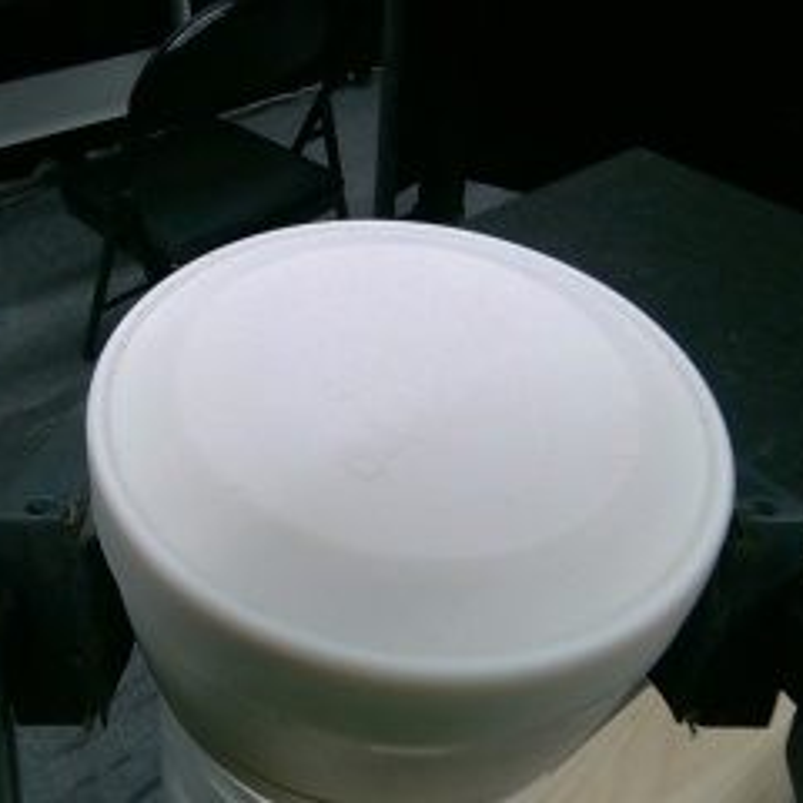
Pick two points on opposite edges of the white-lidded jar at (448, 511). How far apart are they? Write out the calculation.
Actual size ≈ 5.8 cm
Endpoints: (95, 511), (727, 511)
Apparent size = 727 - 95 = 632 px
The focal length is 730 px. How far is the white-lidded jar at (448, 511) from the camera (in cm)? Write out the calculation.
Distance from the camera = focal length * actual size / apparent size = 730 * 5.8 / 632 = 6.7 cm
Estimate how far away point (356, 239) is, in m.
0.091
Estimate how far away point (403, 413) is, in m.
0.072
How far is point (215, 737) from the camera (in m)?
0.074
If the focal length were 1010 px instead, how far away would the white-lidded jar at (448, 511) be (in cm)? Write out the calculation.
Distance from the camera = focal length * actual size / apparent size = 1010 * 5.8 / 632 = 9.3 cm
